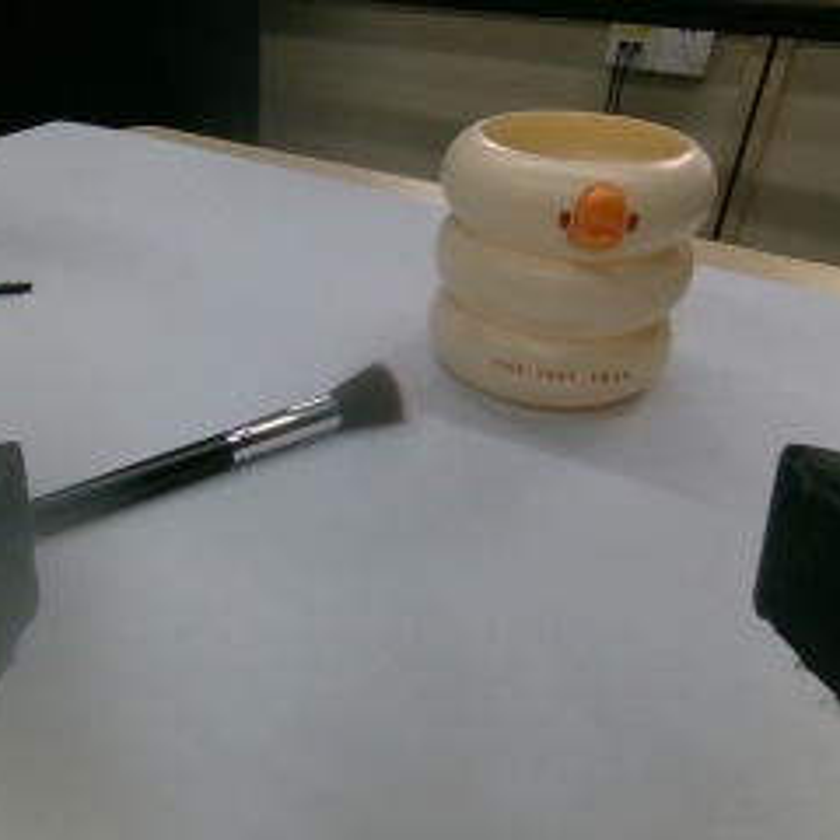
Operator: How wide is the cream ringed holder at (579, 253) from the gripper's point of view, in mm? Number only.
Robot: 98
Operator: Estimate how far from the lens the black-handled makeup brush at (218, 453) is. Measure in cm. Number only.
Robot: 27.3
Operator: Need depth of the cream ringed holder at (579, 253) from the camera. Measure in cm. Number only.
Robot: 26.8
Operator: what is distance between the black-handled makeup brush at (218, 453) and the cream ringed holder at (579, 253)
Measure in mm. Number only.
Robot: 146
